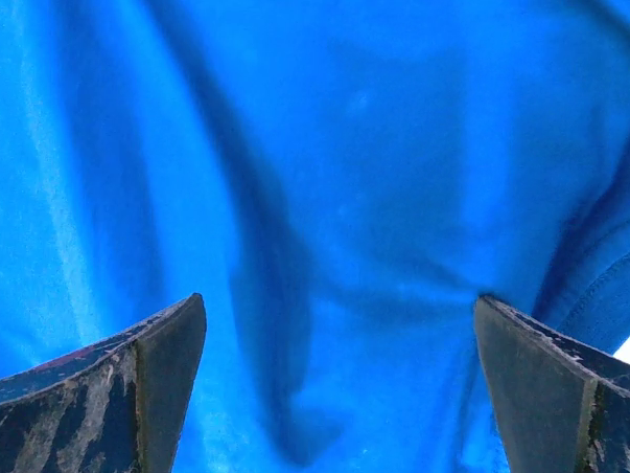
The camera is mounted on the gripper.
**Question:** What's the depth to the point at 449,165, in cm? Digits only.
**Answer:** 13.4

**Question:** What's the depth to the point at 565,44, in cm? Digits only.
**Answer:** 11.7

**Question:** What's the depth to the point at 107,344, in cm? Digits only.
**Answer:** 10.5

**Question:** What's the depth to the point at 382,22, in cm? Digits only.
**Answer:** 12.9

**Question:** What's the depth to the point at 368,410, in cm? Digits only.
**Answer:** 16.7

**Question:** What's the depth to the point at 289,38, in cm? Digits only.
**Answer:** 13.8

